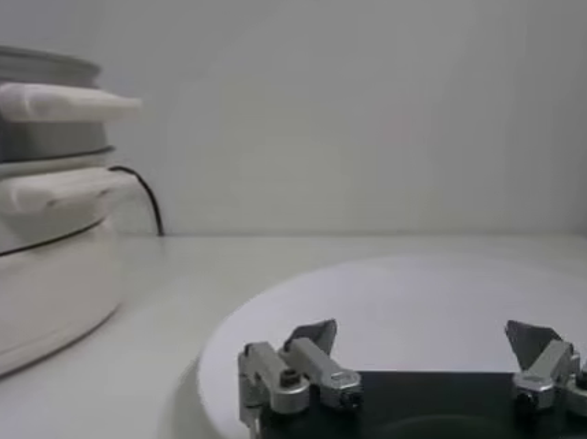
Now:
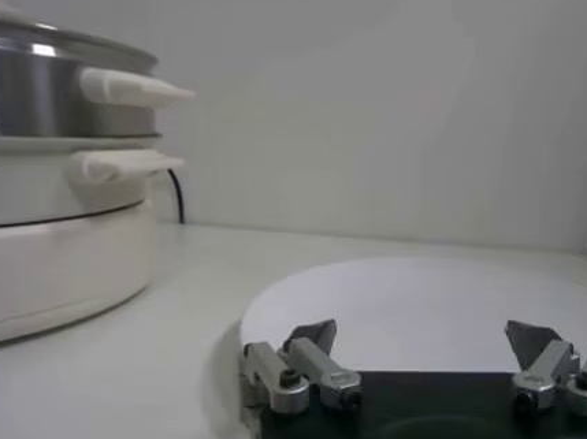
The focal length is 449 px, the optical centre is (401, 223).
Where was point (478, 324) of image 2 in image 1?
[472, 329]
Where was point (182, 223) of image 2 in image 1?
[160, 235]
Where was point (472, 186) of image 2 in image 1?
[463, 173]
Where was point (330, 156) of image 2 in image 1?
[310, 153]
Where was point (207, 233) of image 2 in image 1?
[185, 245]
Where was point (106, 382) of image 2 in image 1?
[52, 436]
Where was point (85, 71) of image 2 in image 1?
[1, 88]
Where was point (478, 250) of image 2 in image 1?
[474, 241]
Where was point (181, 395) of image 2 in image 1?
out of view
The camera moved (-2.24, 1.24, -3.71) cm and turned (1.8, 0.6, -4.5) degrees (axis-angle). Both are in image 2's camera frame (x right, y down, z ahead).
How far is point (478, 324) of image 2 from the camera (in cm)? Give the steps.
In image 1: (472, 329)
Lens distortion: small
Corrected for the turn = (472, 329) rotated by (-1.8, -0.6, 4.5) degrees = (459, 349)
Parallax in y = 349 - 324 = 25 px
Pixels from centre = 349 - 223 = 126 px
Depth = (focal length * move down - pixels from centre * move ahead) / parallax = (449 * 1.24 - 126 * (-3.71)) / 25 = (556.76 - (-467.46)) / 25 = 1024.22 / 25 = 41.0 cm
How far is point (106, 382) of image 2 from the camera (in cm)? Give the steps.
In image 1: (52, 436)
Lens distortion: small
Corrected for the turn = (52, 436) rotated by (-1.8, -0.6, 4.5) degrees = (23, 426)
Parallax in x = 23 - 106 = -83 px
Pixels from centre = 23 - 401 = -378 px
Depth = (focal length * move right - pixels from centre * move ahead) / parallax = (449 * (-2.24) - (-378) * (-3.71)) / (-83) = (-1005.76 - 1402.38) / (-83) = -2408.14 / (-83) = 29.0 cm
